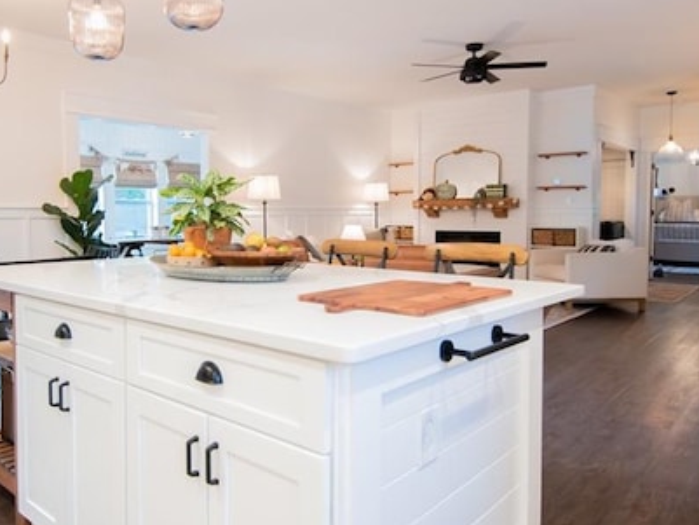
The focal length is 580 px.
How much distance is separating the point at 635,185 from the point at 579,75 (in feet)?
9.98

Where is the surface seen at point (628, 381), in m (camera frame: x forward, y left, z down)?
(4.01, -1.81, 0.77)

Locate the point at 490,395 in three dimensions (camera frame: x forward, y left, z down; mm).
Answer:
(1497, -346, 329)

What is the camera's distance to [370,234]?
841 centimetres

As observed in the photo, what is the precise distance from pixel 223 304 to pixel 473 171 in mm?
7514

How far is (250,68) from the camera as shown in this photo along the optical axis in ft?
20.6

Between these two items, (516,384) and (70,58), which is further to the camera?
(70,58)

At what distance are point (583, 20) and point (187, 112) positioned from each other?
12.8ft

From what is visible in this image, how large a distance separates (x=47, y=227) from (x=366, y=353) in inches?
194

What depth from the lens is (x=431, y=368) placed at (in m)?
1.24

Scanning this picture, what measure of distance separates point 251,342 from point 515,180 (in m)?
7.59

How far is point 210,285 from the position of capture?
1768 mm

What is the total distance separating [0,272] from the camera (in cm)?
211

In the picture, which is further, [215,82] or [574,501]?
[215,82]

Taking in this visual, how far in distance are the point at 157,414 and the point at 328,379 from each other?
551 millimetres

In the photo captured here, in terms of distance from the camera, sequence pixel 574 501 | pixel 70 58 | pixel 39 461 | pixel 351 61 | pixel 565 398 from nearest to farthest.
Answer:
1. pixel 39 461
2. pixel 574 501
3. pixel 565 398
4. pixel 70 58
5. pixel 351 61

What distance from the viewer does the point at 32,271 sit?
7.09 feet

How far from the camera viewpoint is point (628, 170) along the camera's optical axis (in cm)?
947

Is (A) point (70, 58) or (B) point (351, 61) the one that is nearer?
(A) point (70, 58)

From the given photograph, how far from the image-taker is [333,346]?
98cm

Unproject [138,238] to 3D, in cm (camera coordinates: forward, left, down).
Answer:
(607, 229, -26)

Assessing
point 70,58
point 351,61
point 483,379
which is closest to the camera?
point 483,379

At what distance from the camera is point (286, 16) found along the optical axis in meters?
4.62
